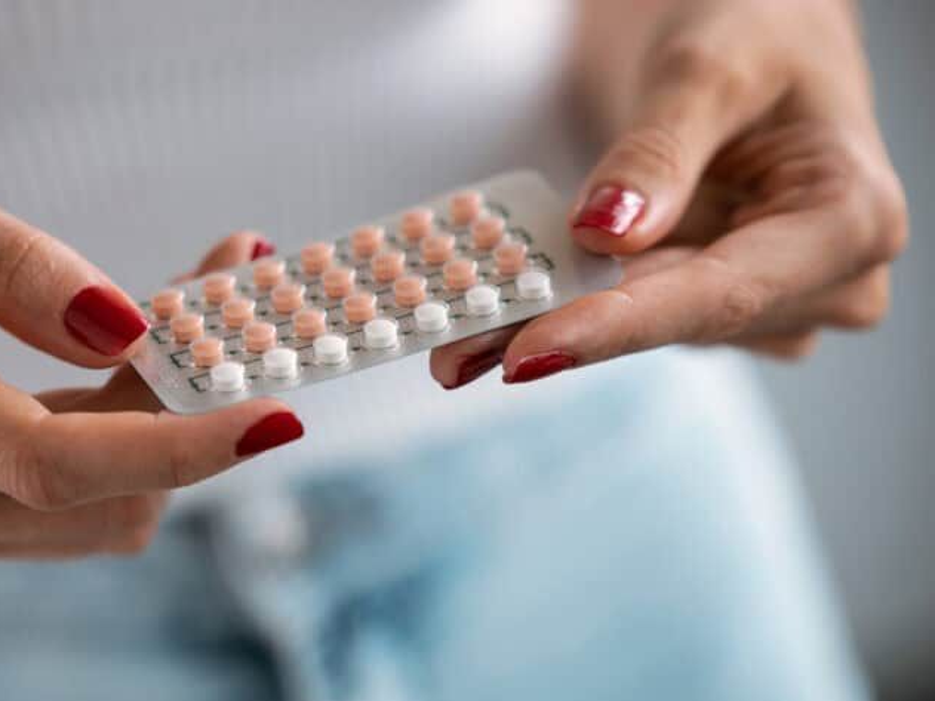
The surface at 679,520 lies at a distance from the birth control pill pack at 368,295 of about 15.4 cm.
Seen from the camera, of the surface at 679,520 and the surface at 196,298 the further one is the surface at 679,520.
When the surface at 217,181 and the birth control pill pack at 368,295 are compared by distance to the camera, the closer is the birth control pill pack at 368,295.
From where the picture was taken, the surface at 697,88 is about 45.2 cm away.
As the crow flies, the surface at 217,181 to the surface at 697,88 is 12.6 cm.
